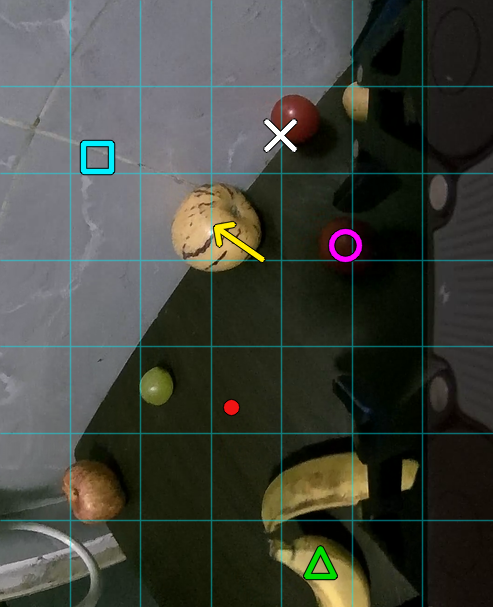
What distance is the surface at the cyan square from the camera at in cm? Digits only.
15.3
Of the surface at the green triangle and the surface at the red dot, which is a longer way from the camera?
surface at the red dot
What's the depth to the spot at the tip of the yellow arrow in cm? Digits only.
18.1
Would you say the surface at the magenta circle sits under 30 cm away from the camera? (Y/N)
Y
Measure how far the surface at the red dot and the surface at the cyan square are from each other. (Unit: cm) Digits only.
17.5
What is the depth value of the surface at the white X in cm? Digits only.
19.1
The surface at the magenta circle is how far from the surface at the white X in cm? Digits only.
8.5
